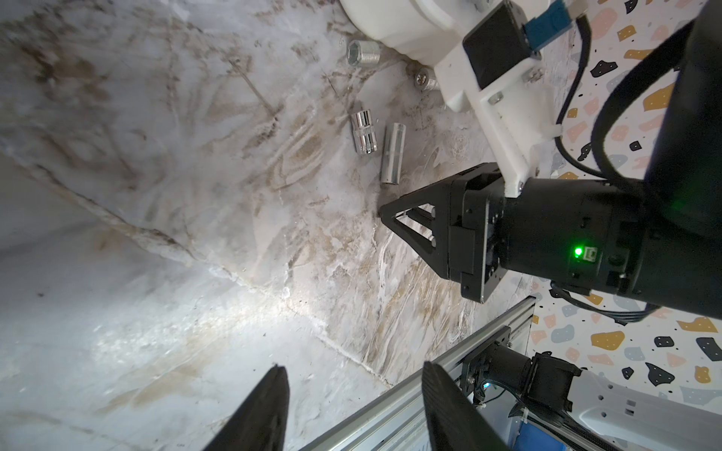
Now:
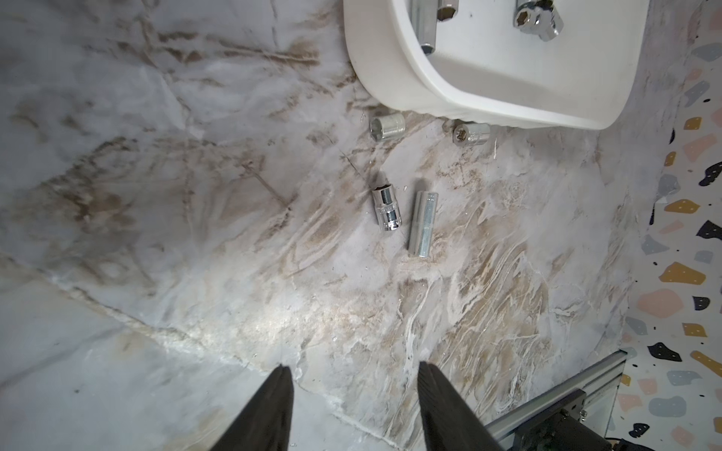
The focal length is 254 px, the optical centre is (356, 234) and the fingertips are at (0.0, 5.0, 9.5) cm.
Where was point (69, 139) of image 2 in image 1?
out of view
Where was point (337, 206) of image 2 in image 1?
[319, 125]
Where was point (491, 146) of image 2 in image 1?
[442, 97]
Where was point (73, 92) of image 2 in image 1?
out of view
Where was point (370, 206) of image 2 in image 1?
[349, 131]
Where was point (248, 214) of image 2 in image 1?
[236, 116]
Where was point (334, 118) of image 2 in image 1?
[316, 35]
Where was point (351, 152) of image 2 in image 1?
[331, 74]
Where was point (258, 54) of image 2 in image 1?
out of view
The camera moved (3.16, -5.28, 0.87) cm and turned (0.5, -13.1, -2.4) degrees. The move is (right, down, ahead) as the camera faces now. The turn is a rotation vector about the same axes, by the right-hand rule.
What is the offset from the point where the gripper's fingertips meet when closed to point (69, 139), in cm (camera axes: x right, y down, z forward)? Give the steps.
Same point in image 1: out of view, so can't triangulate
Estimated depth ≈ 10.9 cm
Right of the camera ≈ -12.4 cm
Down from the camera ≈ -3.9 cm
Offset = (right, down, depth) - fingertips = (-12.4, -3.9, 10.9) - (0.0, 5.0, 9.5) = (-12.4, -8.9, 1.4) cm
Between the fingers? no
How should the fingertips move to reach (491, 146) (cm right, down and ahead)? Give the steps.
Same point in image 1: (442, 97)
Lens distortion: small, but non-square pixels can throw off triangulation
Estimated depth ≈ 23.3 cm
Right of the camera ≈ 12.4 cm
Down from the camera ≈ -7.6 cm
Offset = (right, down, depth) - fingertips = (12.4, -7.6, 23.3) - (0.0, 5.0, 9.5) = (12.4, -12.6, 13.8) cm
Between the fingers? no
